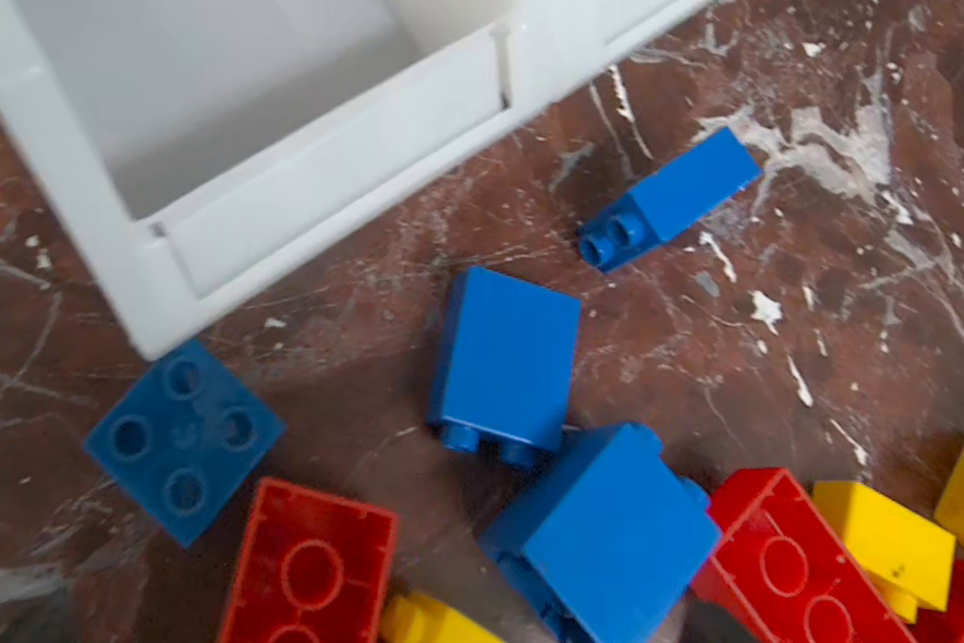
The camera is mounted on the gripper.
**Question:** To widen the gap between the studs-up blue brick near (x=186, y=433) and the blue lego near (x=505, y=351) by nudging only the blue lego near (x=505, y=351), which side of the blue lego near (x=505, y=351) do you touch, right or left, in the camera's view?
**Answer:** left

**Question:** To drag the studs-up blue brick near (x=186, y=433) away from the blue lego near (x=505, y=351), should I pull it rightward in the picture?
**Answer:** no

